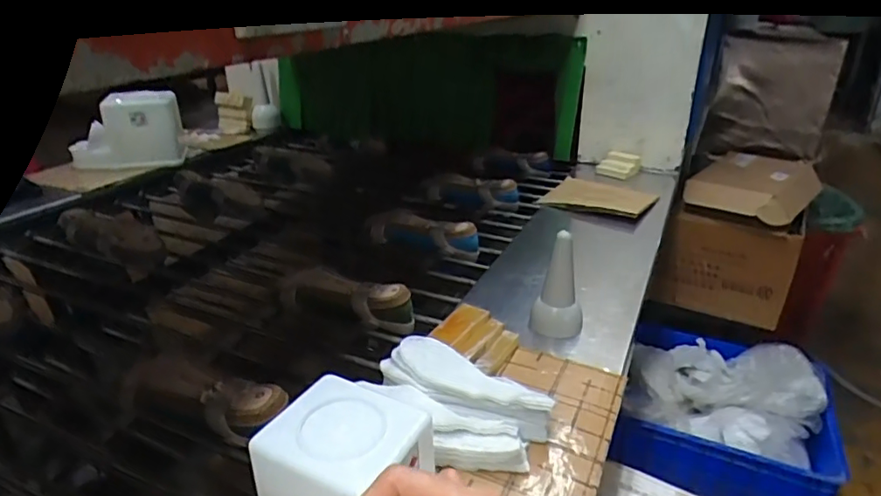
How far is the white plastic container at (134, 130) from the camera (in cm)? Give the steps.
Endpoints: (69, 147), (185, 147)
True size ~ 28.6 cm
Size in pixels = 185 - 69 = 116 px
Focal length ~ 550 px
Depth = focal length * true size / size in pixels = 550 * 28.6 / 116 = 135.6 cm
